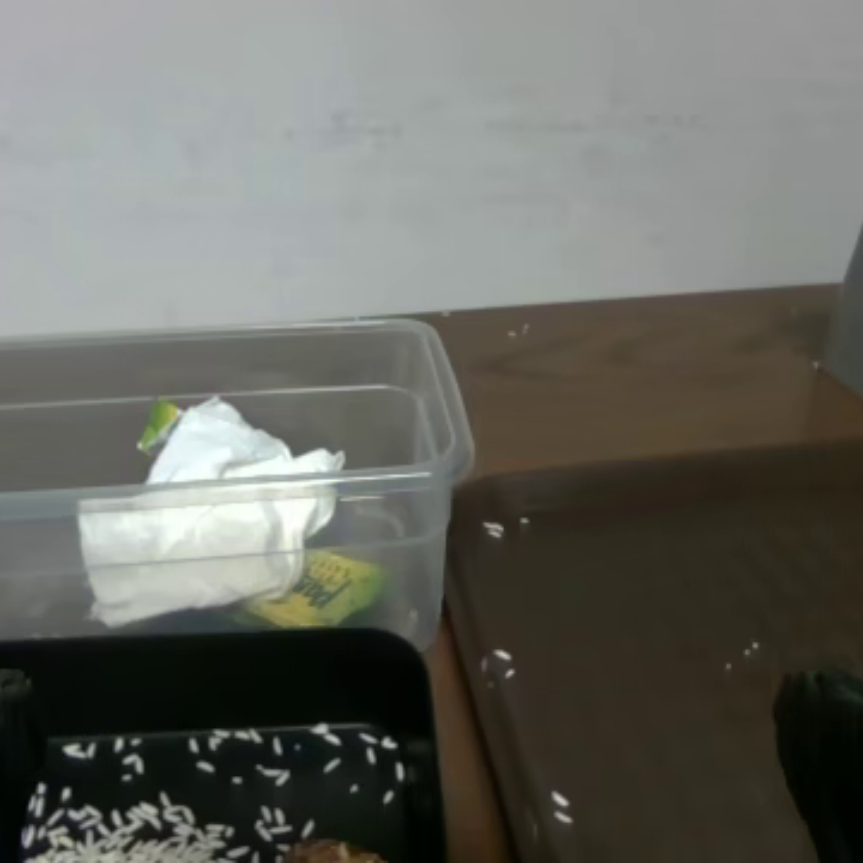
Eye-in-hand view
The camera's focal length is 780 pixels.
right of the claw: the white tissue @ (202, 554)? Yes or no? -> No.
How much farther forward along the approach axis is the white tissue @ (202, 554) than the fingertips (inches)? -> Something like 6.0 in.
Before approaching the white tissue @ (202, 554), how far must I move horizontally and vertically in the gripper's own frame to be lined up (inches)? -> Shift 2.8 in to the left and 3.3 in down.
